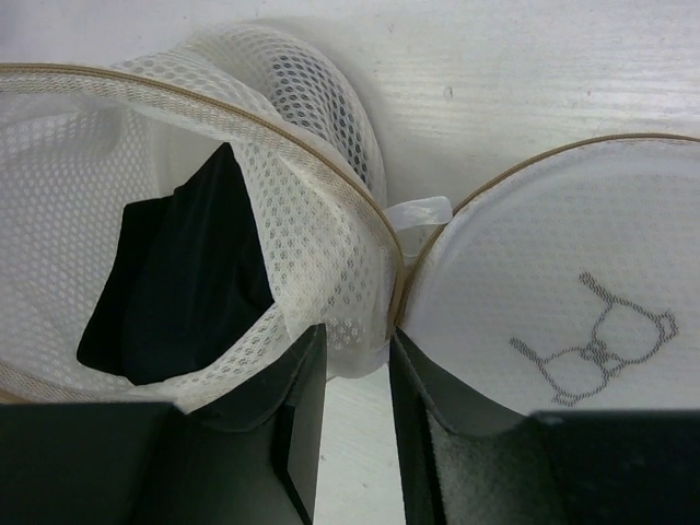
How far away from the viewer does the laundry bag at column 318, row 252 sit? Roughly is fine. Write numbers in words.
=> Fifteen centimetres.
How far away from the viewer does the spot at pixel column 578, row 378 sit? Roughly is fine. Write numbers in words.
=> Seventeen centimetres.
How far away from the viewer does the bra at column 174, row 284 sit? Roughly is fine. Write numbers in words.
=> Twenty centimetres.
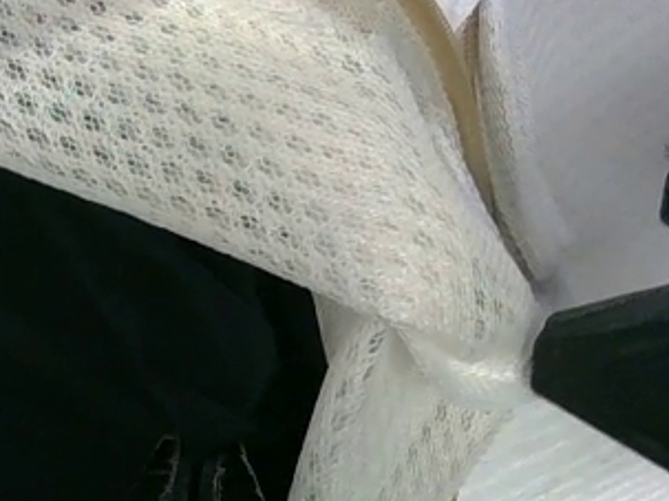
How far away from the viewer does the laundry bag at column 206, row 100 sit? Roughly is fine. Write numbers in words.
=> Twelve centimetres.
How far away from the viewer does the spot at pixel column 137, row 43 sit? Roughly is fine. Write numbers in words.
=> Twelve centimetres.
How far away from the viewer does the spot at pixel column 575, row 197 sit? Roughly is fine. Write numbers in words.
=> Twenty centimetres.
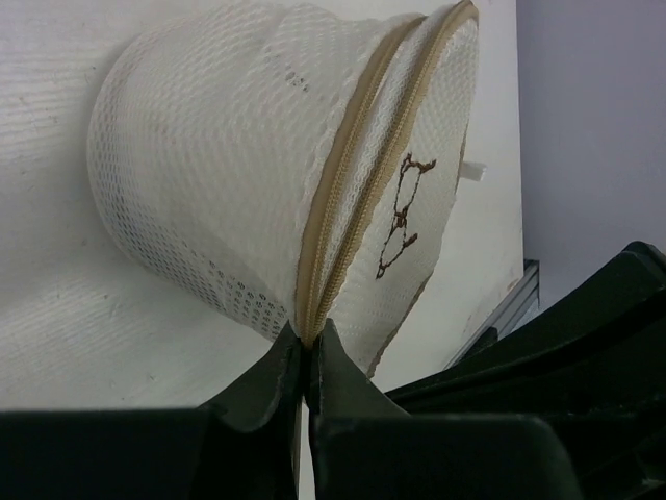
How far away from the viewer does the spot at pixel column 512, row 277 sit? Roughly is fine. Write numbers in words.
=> Sixty-six centimetres.
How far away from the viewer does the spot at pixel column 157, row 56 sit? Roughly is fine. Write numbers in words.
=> Seventeen centimetres.
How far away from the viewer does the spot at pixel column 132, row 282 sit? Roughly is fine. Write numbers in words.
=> Twenty-two centimetres.
